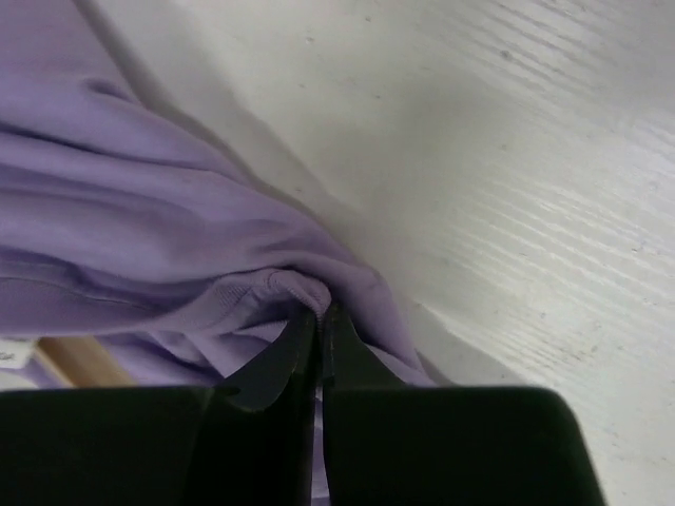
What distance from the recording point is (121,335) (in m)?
0.19

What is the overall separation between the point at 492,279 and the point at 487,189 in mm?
34

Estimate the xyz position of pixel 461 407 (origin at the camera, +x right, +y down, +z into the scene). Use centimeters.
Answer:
(0.9, 1.2, 3.2)

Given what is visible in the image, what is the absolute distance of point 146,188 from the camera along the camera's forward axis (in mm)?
155

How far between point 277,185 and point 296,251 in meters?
0.03

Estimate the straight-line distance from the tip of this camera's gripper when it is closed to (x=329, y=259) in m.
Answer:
0.02

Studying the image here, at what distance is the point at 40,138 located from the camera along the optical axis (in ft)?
0.52

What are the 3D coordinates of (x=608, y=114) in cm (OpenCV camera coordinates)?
(8.1, -4.3, 12.5)

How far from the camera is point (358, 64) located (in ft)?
0.47

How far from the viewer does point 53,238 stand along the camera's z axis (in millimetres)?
155

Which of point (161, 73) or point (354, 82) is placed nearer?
point (354, 82)

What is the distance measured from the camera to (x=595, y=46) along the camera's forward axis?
0.12m

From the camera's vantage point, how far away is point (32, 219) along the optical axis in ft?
0.51

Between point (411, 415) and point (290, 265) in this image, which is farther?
point (290, 265)

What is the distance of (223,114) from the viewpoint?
16.3 cm

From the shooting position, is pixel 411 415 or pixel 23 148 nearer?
pixel 411 415

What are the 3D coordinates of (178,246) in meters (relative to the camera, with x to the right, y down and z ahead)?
(-0.060, -0.004, 0.155)

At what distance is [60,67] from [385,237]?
0.13 metres

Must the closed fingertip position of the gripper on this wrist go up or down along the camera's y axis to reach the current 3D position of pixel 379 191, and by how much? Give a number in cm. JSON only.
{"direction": "up", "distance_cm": 4.3}

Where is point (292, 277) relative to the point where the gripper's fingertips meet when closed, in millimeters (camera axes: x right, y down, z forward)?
(-12, -11, 1)

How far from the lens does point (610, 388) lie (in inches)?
6.00

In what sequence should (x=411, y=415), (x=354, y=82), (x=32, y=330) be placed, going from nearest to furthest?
(x=411, y=415)
(x=354, y=82)
(x=32, y=330)

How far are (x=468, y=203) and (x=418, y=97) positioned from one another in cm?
4.0

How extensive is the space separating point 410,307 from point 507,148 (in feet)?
0.23

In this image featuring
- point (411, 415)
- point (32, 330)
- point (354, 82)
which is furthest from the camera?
point (32, 330)

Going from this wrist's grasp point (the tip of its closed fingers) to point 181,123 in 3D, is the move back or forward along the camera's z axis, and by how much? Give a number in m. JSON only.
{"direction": "forward", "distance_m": 0.020}

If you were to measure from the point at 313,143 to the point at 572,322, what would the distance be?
0.375ft
